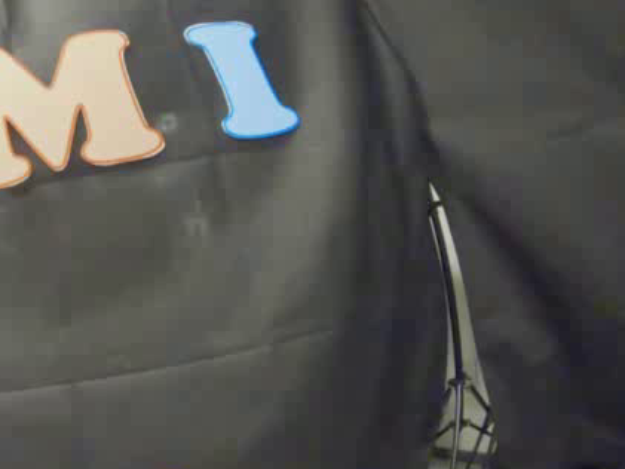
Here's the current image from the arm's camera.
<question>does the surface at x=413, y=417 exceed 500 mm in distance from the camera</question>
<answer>Yes.</answer>
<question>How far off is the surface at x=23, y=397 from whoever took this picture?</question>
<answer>625 mm.</answer>
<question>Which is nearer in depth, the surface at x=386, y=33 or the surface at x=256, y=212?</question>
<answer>The surface at x=256, y=212.</answer>
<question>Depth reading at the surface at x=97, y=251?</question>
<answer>724 mm.</answer>
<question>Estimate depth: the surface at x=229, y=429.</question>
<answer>774 mm.</answer>
